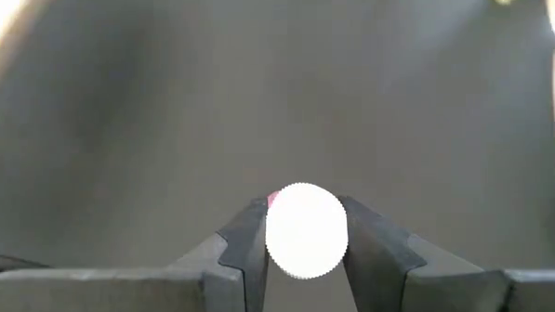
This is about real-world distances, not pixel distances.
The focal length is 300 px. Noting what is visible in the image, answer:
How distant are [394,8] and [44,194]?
441 mm

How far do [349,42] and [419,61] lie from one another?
0.09m

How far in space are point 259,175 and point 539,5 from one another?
0.46 m

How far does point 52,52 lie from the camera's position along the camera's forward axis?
1.022 ft

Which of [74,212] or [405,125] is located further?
[405,125]

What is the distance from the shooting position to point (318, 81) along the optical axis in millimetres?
339

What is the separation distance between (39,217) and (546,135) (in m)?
0.54

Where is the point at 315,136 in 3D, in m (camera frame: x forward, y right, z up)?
(0.317, 0.040, 0.021)

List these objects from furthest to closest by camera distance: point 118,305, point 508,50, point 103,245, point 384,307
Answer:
1. point 508,50
2. point 103,245
3. point 384,307
4. point 118,305

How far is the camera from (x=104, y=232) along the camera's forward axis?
26.2 centimetres

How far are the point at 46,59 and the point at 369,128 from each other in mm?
347

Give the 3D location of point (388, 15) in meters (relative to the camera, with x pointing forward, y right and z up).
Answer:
(0.382, 0.140, 0.178)

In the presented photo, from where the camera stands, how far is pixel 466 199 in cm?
31.6

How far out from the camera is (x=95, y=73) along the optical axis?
0.31m

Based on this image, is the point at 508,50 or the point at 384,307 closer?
the point at 384,307

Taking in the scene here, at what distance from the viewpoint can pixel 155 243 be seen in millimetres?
264

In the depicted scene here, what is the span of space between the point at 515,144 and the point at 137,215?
0.41 metres

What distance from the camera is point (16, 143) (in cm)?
27.8

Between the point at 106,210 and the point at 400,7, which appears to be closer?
the point at 106,210

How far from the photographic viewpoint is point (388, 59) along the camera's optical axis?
36.1 cm

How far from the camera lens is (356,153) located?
316mm

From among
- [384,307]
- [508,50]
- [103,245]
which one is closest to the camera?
[384,307]

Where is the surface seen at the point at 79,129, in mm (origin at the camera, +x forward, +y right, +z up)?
(289, -193, 26)
